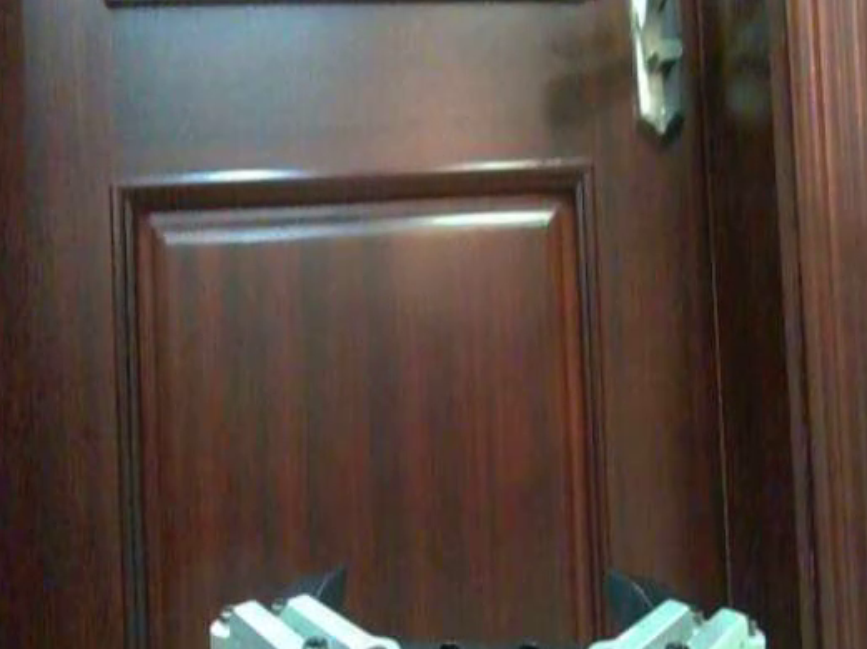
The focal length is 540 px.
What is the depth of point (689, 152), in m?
0.523
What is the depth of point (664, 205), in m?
0.521
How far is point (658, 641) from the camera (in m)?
0.140
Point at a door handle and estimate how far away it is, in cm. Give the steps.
Location: (654, 100)
Opposite edges: (636, 68), (677, 65)
Apparent span = √((677 − 636)² + (68 − 65)²) = 41 px
True span ≈ 3.8 cm
Depth = focal length × true span / apparent span = 540 × 3.8 / 41 = 50.0 cm
